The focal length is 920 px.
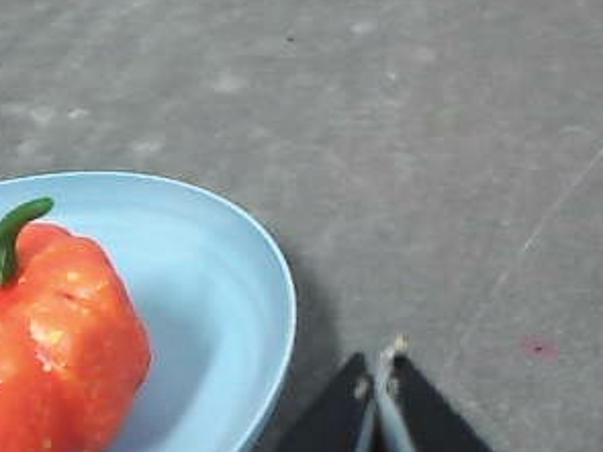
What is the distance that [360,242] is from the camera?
1.160 ft

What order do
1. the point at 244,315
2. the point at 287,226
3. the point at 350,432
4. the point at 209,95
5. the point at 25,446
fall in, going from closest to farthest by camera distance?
the point at 350,432 < the point at 25,446 < the point at 244,315 < the point at 287,226 < the point at 209,95

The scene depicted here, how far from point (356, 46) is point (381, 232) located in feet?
0.546

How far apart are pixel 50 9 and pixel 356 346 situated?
0.373m

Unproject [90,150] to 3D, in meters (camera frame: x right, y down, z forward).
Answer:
(-0.097, -0.035, 0.438)

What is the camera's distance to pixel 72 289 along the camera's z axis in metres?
0.263

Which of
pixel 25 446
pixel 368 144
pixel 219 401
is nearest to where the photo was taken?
pixel 25 446

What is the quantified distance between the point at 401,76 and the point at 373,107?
32mm

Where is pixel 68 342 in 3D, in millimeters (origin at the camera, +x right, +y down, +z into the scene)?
(-62, 31, 254)

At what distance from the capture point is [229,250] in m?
0.336

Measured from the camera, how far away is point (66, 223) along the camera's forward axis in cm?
37.0

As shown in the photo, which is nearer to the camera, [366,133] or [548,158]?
[548,158]

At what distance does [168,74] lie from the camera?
1.614ft

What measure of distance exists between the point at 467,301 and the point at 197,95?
0.210m

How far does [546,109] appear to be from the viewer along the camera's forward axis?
411 mm

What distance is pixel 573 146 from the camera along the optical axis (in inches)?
15.07

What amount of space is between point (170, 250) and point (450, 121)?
0.143 metres

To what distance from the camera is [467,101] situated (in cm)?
42.6

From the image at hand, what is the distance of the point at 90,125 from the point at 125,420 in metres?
0.203

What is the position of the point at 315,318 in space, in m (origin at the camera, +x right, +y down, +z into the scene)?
(0.005, 0.032, 0.324)

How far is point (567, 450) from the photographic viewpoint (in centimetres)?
26.1

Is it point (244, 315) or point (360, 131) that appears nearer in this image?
point (244, 315)

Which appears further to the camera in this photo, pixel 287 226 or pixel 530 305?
pixel 287 226
